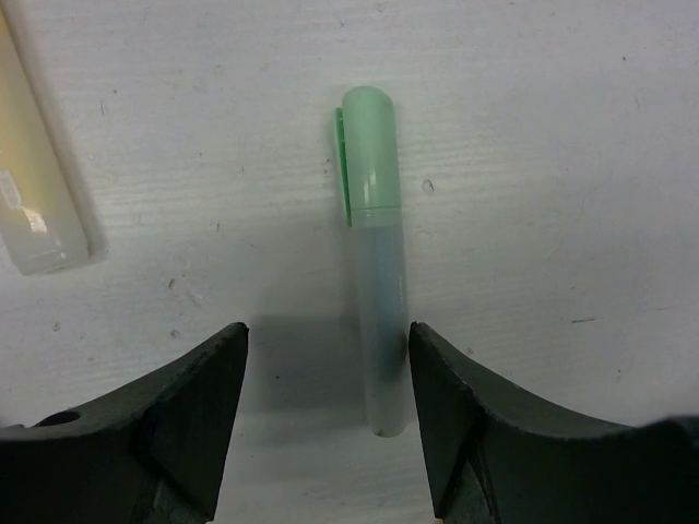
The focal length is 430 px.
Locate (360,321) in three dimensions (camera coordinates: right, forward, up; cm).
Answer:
(0.2, 15.5, -2.0)

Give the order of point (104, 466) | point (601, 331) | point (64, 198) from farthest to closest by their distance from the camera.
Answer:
point (601, 331), point (64, 198), point (104, 466)

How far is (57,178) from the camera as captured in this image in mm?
142

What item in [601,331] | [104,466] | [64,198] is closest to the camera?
[104,466]

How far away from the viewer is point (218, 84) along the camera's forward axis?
150 mm

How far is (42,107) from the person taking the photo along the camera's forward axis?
0.476 ft

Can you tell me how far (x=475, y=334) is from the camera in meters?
0.165

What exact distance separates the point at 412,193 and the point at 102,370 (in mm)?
132

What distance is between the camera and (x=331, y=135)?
0.506 ft

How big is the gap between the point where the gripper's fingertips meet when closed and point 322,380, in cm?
2.4

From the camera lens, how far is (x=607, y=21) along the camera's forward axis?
0.520ft

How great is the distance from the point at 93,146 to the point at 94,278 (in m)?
0.047

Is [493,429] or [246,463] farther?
[246,463]

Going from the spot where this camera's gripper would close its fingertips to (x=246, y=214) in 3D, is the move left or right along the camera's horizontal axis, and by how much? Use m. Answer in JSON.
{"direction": "left", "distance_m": 0.032}

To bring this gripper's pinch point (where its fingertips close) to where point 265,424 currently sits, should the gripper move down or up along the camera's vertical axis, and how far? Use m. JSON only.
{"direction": "down", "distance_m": 0.036}

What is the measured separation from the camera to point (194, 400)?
0.320 feet

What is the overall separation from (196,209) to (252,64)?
0.181 feet

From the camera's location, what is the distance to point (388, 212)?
0.480ft

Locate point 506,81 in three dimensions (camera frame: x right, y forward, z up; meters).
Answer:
(0.056, 0.157, 0.069)

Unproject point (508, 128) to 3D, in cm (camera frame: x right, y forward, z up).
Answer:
(5.7, 15.9, 5.1)

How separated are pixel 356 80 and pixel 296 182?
43mm

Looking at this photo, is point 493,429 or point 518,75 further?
point 518,75

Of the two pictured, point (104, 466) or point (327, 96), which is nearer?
point (104, 466)

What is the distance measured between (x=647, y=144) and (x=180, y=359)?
0.598 feet

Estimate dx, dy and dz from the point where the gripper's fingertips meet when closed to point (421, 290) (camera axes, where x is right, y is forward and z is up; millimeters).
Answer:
(33, 13, 15)

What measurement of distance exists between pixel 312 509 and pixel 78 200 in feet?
0.474

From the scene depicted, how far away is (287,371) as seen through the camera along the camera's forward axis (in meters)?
0.160
